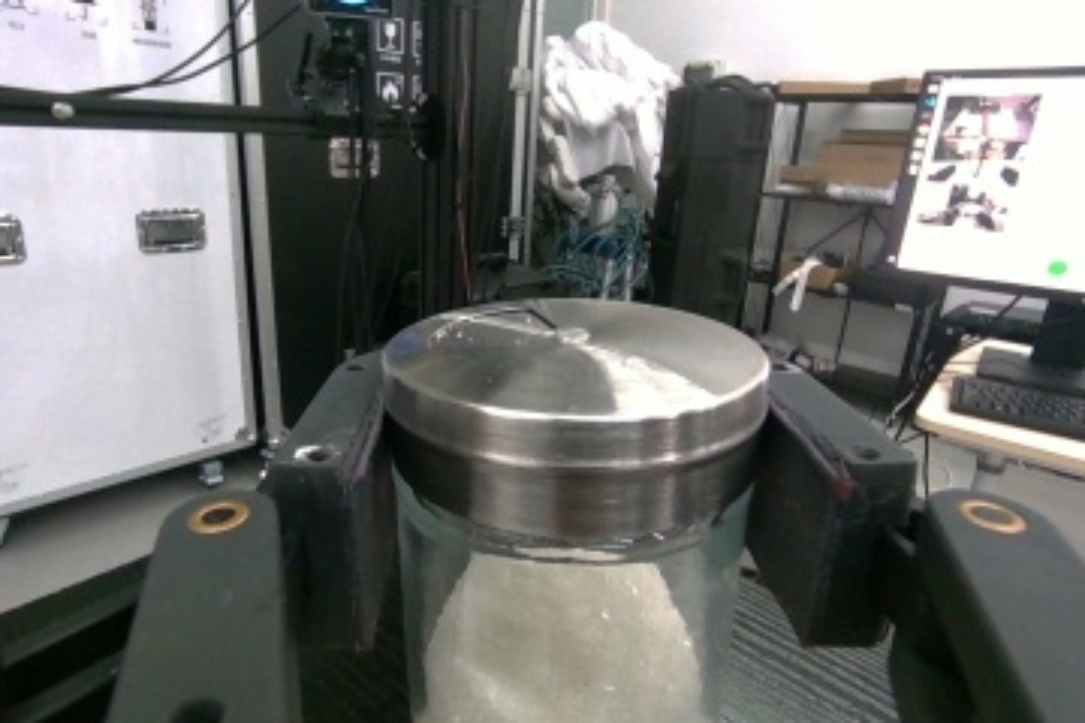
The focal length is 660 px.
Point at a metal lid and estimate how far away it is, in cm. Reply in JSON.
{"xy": [583, 402], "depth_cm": 7.2}
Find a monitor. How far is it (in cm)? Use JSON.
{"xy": [1017, 200], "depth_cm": 107.3}
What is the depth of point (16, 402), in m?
1.479
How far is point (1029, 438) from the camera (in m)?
0.922
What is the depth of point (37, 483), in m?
1.558
